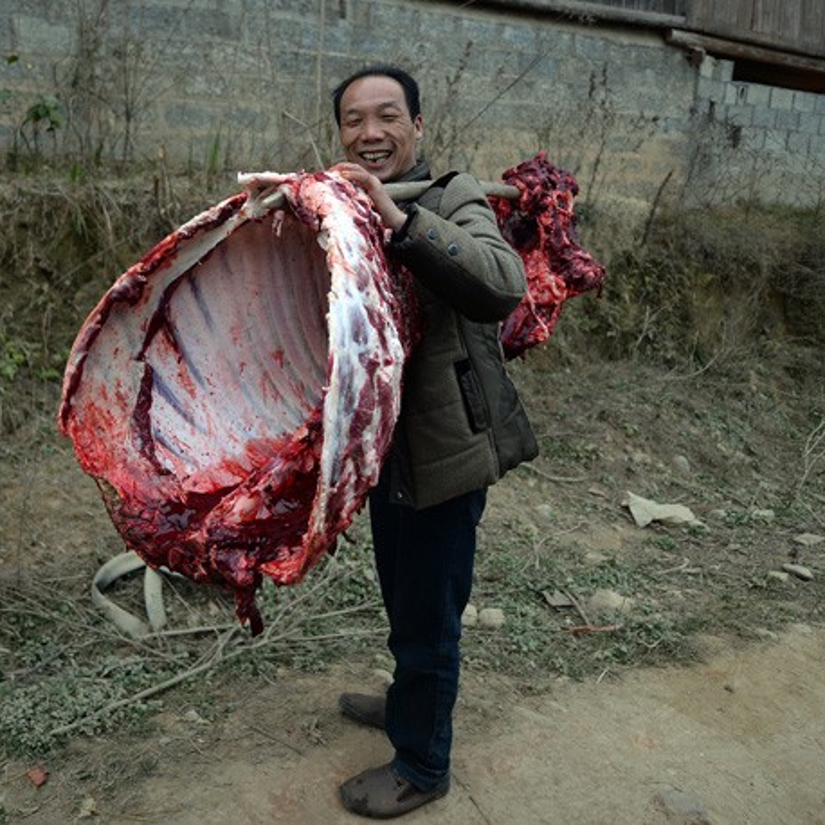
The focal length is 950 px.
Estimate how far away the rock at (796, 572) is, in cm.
388.7
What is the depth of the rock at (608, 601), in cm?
348.6
